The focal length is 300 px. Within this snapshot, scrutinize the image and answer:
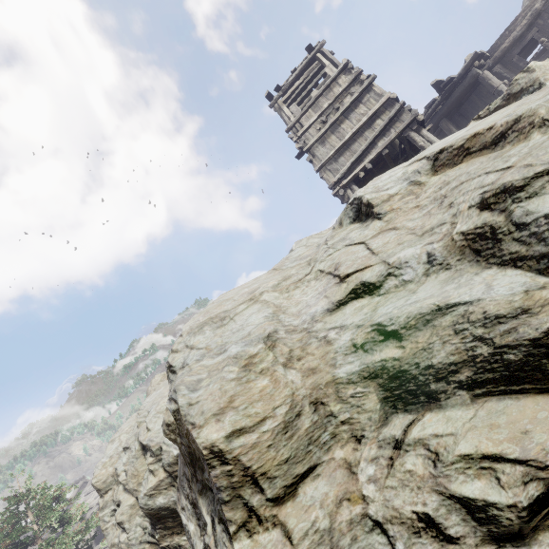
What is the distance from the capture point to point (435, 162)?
12.3 ft

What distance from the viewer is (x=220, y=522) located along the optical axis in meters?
2.48

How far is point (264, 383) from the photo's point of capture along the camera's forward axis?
261cm

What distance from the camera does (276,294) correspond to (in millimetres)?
3884

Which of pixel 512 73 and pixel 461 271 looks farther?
pixel 512 73

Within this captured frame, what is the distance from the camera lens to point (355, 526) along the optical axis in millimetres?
2107

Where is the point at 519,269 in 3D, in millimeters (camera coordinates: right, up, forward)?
(1882, 39, 2342)

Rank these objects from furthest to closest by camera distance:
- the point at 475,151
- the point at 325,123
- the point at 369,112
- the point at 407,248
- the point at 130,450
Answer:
the point at 325,123 > the point at 369,112 > the point at 130,450 > the point at 475,151 > the point at 407,248

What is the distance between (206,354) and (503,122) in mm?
3814

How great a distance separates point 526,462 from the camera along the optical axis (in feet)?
5.73

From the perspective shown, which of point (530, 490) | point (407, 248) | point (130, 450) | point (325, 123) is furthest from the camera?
point (325, 123)

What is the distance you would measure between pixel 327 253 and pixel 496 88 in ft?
48.7

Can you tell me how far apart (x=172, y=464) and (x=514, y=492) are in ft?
18.6

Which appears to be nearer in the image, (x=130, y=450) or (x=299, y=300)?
(x=299, y=300)

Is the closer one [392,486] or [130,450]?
[392,486]

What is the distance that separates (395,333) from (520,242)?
3.84 feet

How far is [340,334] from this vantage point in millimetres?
2876

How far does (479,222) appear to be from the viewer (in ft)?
8.27

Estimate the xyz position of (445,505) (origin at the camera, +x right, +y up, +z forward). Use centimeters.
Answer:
(111, -151, 196)

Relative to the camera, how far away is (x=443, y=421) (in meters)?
2.19

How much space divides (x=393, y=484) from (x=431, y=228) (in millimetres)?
2236

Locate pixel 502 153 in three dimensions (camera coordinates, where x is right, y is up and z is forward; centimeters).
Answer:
(220, 116, 294)

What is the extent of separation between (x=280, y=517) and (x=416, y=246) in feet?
8.32
